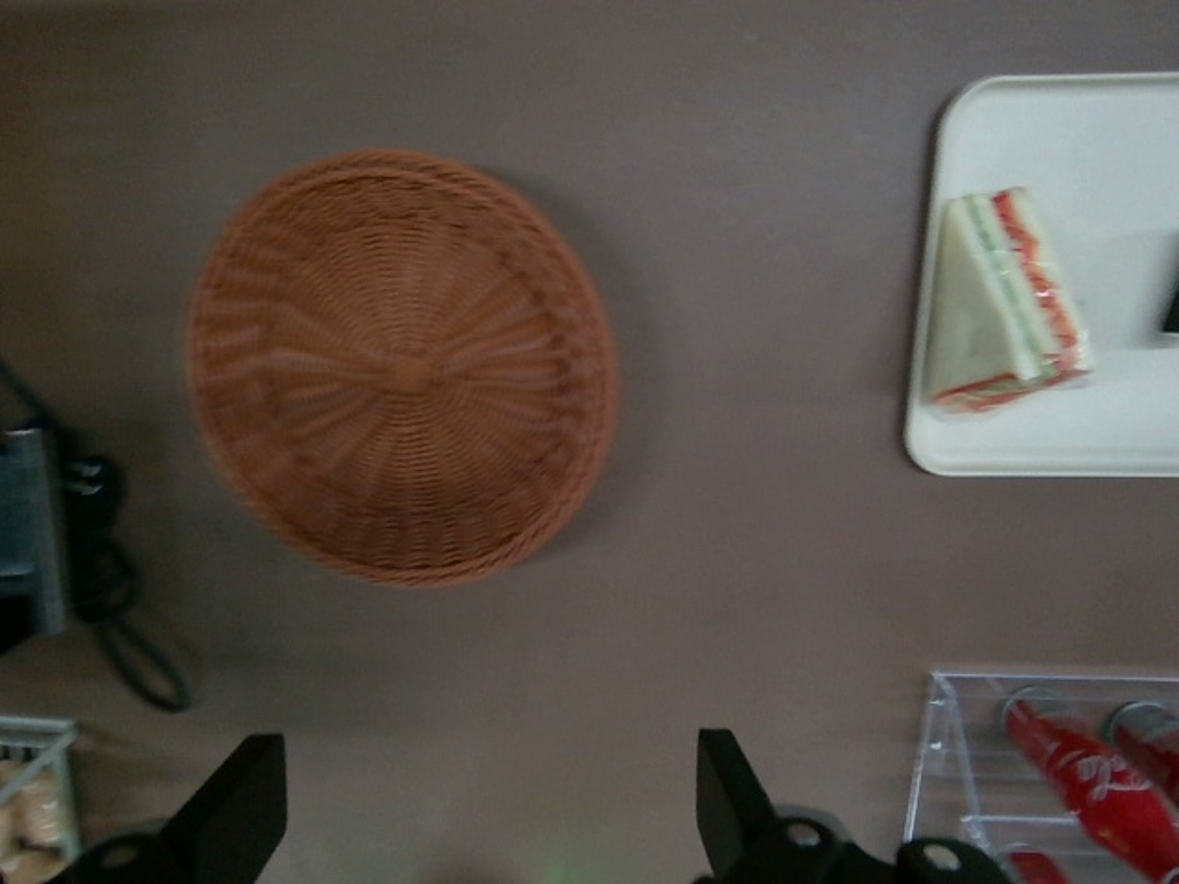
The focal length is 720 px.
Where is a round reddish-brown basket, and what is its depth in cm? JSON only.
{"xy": [402, 369], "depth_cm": 52.1}
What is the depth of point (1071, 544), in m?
0.542
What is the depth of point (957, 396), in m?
0.500
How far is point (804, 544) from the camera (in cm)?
55.2
